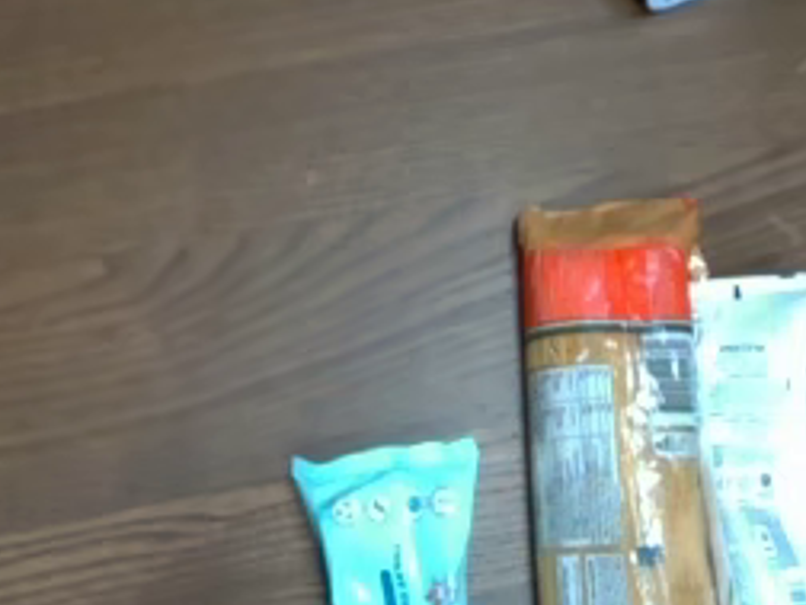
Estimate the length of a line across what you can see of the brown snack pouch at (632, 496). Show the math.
Physical size ≈ 7.5 cm
Edge pixels: (535, 504), (700, 492)
Size in pixels = sqrt((700 - 535)^2 + (504 - 492)^2) = 165 px
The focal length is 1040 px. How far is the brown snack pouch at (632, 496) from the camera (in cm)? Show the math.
Distance from the camera = focal length * physical size / size in pixels = 1040 * 7.5 / 165 = 47.3 cm
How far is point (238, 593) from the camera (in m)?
0.47
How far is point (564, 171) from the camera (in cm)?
55.8
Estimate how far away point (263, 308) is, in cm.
51.5
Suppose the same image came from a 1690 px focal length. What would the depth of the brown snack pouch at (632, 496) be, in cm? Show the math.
Distance from the camera = focal length * physical size / size in pixels = 1690 * 7.5 / 165 = 76.8 cm
